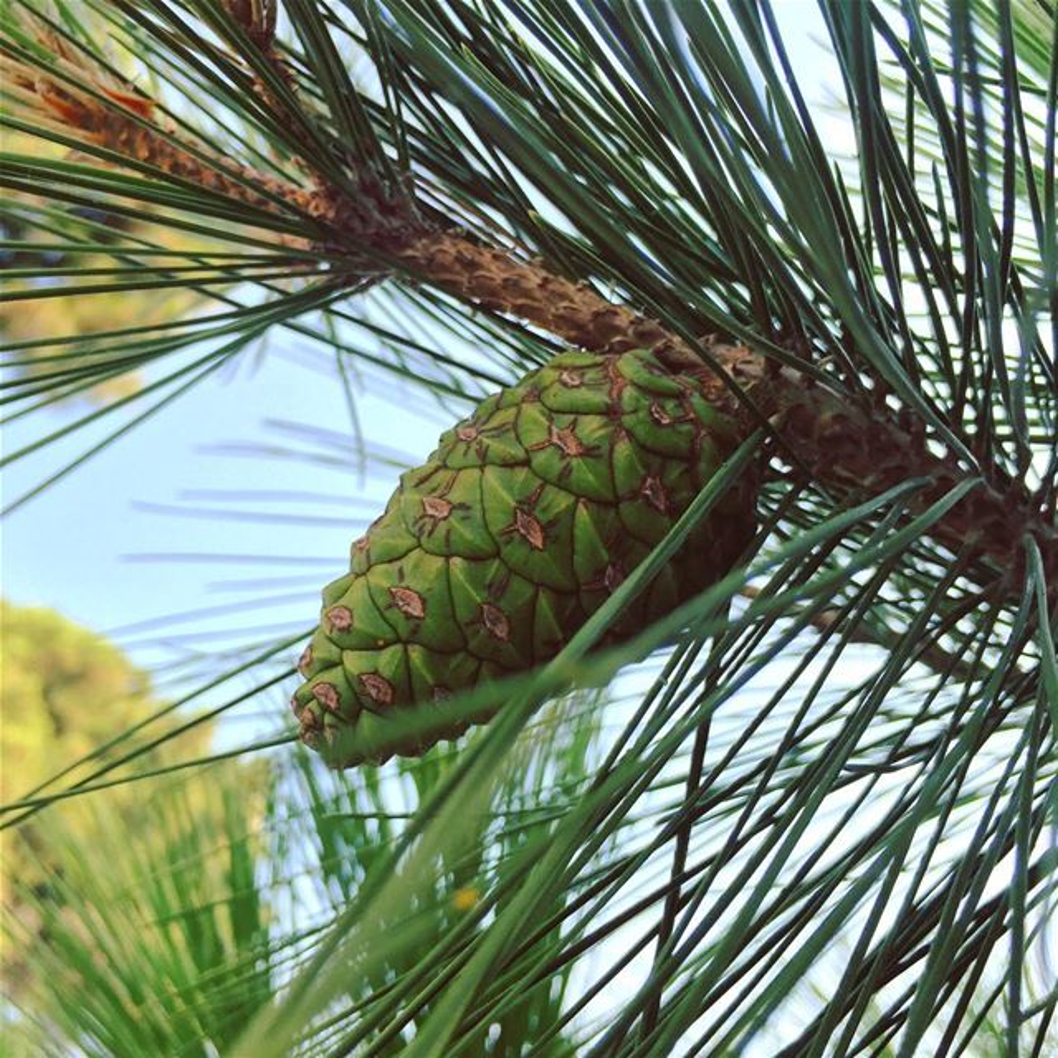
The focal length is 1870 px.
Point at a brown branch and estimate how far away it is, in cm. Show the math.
Position in the image: (577, 314)
Edge pixels: (23, 66), (1057, 546)
Span in pixels = sqrt((1057 - 23)**2 + (546 - 66)**2) = 1140 px
True span ~ 21.4 cm
Distance = focal length * true span / span in pixels = 1870 * 21.4 / 1140 = 35.1 cm
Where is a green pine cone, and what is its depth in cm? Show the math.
Position in the image: (521, 543)
Edge pixels: (296, 714), (706, 400)
Span in pixels = sqrt((706 - 296)**2 + (714 - 400)**2) = 516 px
True span ~ 8.9 cm
Distance = focal length * true span / span in pixels = 1870 * 8.9 / 516 = 32.3 cm
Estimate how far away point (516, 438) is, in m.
0.326
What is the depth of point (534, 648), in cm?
32.2
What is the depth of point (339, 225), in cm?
36.3
